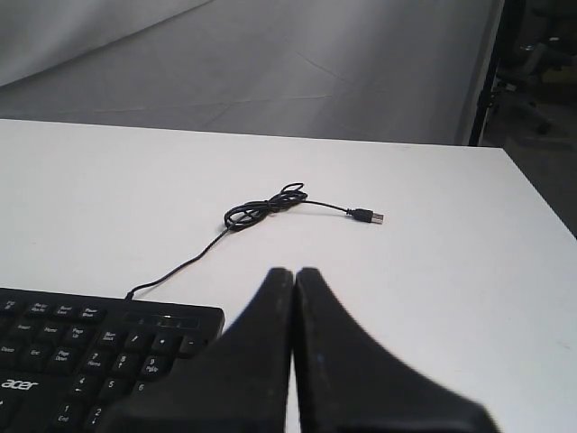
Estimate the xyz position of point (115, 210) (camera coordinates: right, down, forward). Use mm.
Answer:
(-188, 13, 488)

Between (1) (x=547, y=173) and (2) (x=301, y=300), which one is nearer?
(2) (x=301, y=300)

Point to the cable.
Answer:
(261,207)

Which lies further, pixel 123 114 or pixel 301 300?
pixel 123 114

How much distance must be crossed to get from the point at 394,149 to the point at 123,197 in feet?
1.23

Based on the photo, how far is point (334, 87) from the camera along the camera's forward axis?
1023 millimetres

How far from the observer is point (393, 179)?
0.56 meters

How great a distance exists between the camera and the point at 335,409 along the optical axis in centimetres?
5.4

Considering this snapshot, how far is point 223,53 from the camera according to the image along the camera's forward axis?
101.6 centimetres

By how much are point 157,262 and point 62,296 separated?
0.09m

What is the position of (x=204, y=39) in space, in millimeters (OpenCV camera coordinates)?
(-188, -359, 1005)

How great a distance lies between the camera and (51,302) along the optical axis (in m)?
0.34

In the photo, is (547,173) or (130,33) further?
(547,173)

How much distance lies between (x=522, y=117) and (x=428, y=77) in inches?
65.26

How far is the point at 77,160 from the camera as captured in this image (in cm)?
59.1

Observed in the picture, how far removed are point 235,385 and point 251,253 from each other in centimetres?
36.7

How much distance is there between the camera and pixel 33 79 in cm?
108.3

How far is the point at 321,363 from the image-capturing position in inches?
2.74
